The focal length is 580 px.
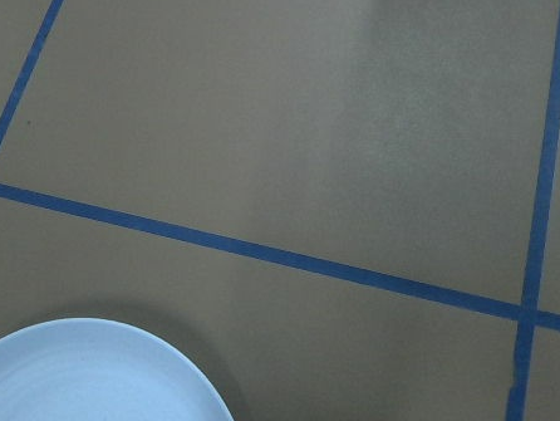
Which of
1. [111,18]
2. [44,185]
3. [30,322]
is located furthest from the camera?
[111,18]

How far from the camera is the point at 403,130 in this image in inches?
16.30

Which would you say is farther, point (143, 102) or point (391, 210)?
point (143, 102)

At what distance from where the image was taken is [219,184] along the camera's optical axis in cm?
41.7

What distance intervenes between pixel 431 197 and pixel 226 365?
17.7 cm

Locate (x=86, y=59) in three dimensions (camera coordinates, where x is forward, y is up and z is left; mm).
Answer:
(456, 120, 155)

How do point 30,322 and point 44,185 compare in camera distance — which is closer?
point 30,322

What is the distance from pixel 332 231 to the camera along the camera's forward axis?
0.401 m

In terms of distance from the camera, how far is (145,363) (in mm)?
377

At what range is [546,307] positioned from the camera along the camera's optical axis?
375 mm

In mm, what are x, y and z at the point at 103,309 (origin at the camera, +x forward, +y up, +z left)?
(402, -68, 121)

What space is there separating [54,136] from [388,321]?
28.1cm

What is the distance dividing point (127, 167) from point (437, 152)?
0.225 m

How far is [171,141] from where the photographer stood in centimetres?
43.0

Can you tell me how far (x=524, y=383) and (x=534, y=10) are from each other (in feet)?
0.871

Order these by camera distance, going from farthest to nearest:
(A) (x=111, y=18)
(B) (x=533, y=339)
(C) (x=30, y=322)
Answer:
(A) (x=111, y=18) > (C) (x=30, y=322) > (B) (x=533, y=339)

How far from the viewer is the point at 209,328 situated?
1.287 feet

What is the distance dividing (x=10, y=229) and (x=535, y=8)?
0.422 meters

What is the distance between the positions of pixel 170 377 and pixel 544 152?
0.291 meters

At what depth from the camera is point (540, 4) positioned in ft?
1.407

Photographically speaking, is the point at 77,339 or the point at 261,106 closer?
the point at 77,339

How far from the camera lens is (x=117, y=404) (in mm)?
381

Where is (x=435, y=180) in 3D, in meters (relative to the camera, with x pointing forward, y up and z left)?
(0.402, 0.021, -0.107)
